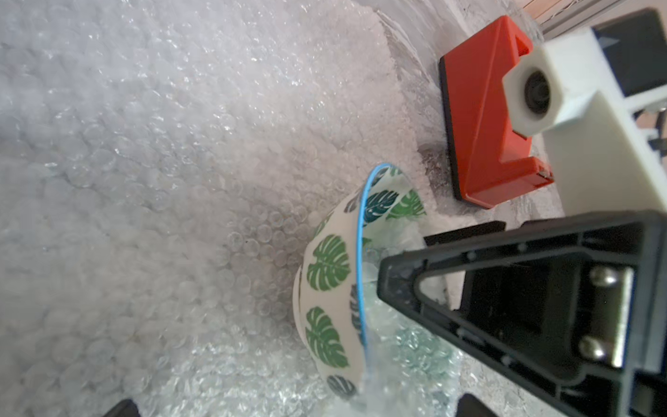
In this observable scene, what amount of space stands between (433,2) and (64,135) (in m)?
0.40

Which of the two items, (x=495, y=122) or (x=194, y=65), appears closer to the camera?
(x=194, y=65)

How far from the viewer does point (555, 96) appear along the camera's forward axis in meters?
0.14

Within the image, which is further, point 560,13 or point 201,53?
point 560,13

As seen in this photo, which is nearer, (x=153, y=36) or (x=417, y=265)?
(x=417, y=265)

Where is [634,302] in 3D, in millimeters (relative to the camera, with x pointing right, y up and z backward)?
(86, -26, -100)

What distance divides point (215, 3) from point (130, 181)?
119mm

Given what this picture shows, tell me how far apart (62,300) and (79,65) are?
0.319ft

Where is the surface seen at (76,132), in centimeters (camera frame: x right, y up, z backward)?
(-11.1, 3.1, -12.8)

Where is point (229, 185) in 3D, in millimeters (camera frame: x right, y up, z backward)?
(-58, 12, -169)

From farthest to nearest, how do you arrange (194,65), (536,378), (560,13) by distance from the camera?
(560,13)
(194,65)
(536,378)

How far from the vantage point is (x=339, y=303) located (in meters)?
0.12

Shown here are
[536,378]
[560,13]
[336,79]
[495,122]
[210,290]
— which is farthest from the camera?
[560,13]

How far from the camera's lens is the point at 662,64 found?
128 millimetres

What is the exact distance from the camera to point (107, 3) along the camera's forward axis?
0.15 meters

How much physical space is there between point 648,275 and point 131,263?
0.18 m

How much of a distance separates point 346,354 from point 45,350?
4.45 inches

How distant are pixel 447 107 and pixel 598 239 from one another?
253 millimetres

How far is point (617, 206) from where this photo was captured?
13.2 centimetres

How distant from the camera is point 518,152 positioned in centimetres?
30.8

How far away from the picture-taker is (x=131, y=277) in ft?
0.42

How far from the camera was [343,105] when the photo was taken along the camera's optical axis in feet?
0.81

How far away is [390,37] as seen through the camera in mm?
312
